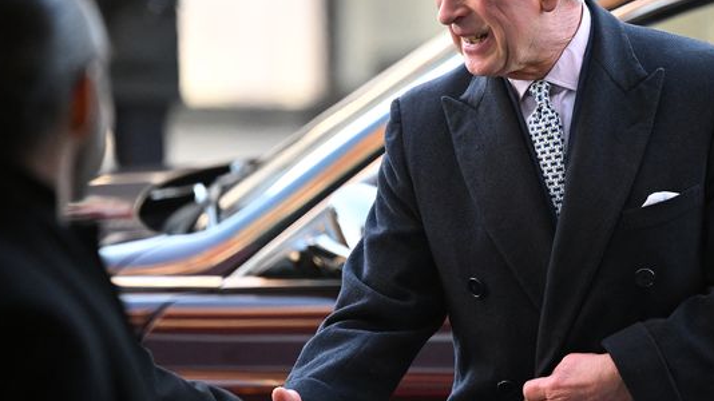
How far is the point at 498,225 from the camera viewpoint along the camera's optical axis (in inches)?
217

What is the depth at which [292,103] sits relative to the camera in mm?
23750

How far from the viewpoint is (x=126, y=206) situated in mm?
8894

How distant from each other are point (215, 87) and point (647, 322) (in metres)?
18.5

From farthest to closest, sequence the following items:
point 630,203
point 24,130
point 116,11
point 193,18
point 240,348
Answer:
point 193,18 > point 116,11 > point 240,348 > point 630,203 > point 24,130

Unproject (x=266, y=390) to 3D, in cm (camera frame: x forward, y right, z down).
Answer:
(686, -18, 37)

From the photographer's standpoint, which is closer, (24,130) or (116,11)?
(24,130)

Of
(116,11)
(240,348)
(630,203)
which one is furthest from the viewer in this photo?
(116,11)

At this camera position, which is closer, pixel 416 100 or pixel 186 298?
pixel 416 100

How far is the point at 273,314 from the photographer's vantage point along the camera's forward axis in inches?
275

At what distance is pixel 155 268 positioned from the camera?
721cm

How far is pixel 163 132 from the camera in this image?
1644 centimetres

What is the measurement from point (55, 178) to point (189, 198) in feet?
16.2

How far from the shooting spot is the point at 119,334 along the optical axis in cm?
359

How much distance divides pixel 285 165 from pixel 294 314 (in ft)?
2.85

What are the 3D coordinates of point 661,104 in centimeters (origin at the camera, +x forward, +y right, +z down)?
(547, 47, -15)

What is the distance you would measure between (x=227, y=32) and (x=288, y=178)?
1630 cm

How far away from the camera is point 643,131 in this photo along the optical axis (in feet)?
17.8

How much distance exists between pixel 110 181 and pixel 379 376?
395cm

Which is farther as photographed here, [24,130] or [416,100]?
[416,100]

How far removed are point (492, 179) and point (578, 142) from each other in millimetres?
175

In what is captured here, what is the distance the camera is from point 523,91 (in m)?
5.68

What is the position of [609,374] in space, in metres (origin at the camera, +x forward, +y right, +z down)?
(5.28, 0.38, 0.26)
